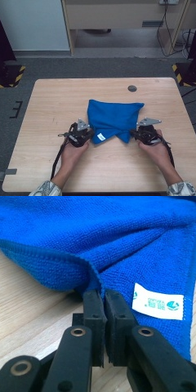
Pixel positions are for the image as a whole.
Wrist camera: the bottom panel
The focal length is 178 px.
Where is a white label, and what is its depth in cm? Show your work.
Position in the image: (158, 301)
Edge pixels: (133, 297), (183, 310)
Size in the image = √((183 - 133)² + (310 - 297)²) = 52 px
Actual size ≈ 3.1 cm
Distance from the camera = focal length · actual size / size in the image = 178 · 3.1 / 52 = 10.6 cm
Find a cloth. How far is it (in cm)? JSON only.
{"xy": [80, 248], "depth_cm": 13.1}
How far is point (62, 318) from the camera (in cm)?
12.4
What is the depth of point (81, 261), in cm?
9.3
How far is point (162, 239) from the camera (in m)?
0.160
